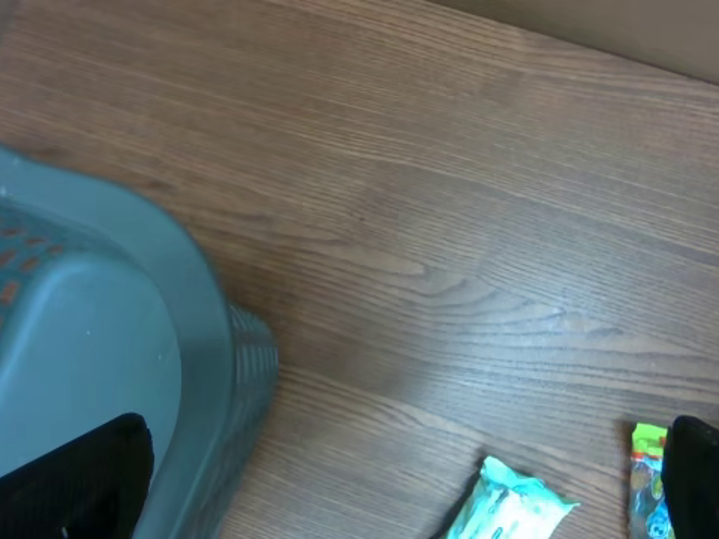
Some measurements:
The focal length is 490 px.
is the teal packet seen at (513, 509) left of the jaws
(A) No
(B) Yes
A

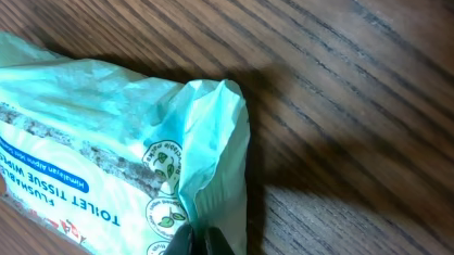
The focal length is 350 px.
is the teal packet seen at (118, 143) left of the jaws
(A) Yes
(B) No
A

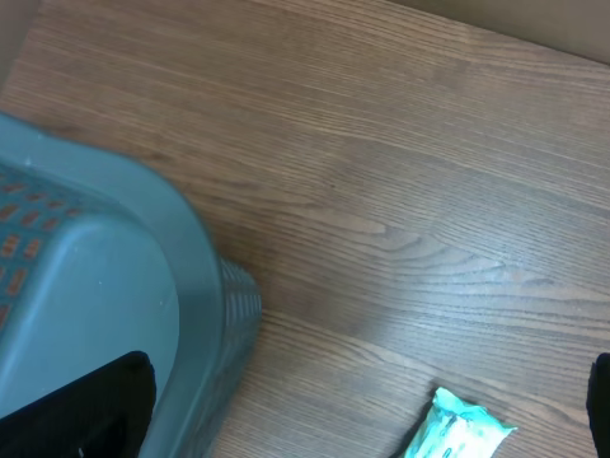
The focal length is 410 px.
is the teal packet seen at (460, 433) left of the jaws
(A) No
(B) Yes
A

